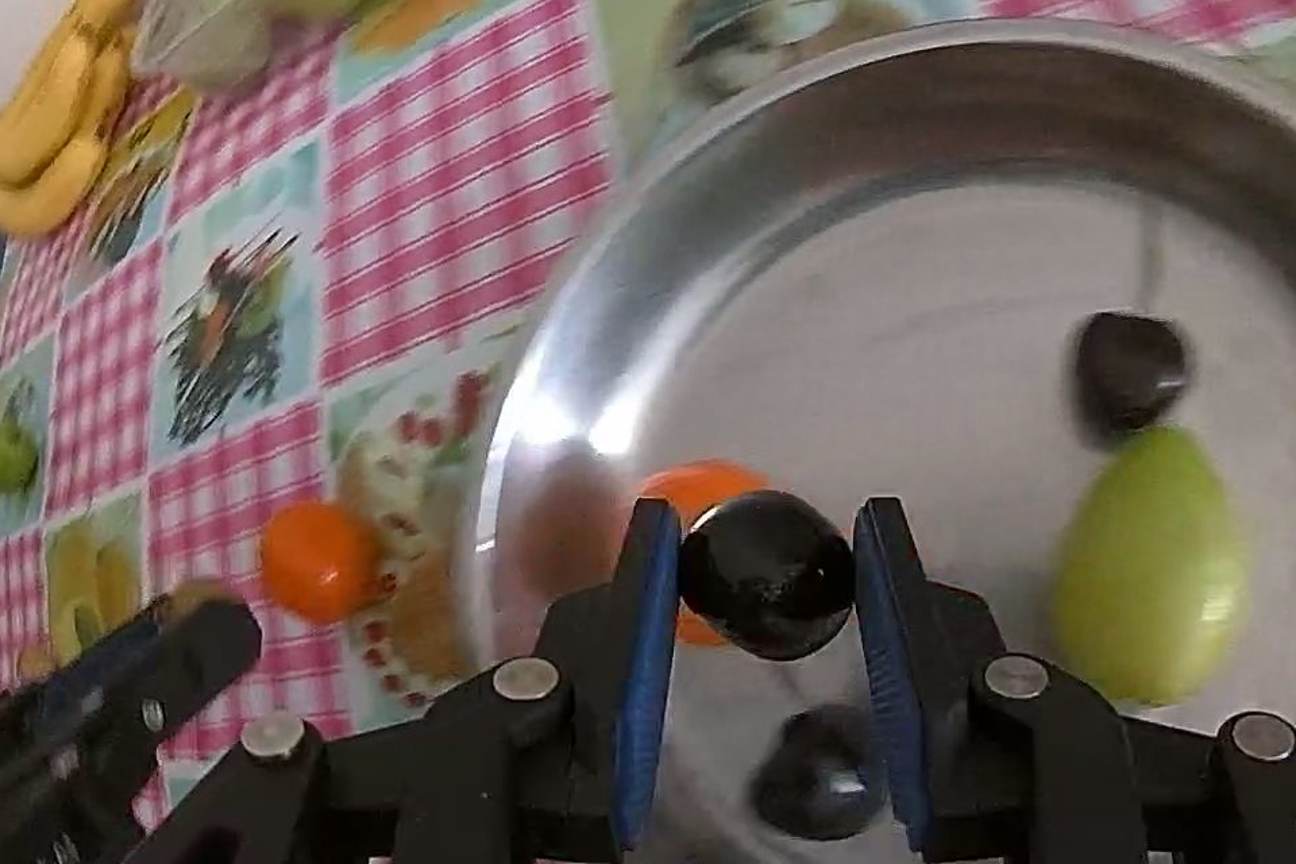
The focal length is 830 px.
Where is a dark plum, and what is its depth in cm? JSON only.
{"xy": [767, 575], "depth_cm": 11.3}
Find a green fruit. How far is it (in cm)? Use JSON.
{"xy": [1152, 569], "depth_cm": 13.1}
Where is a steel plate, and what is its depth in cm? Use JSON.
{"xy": [895, 141], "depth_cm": 20.3}
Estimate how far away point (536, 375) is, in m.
0.20
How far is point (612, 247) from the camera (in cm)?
19.9
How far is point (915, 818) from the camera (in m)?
0.07
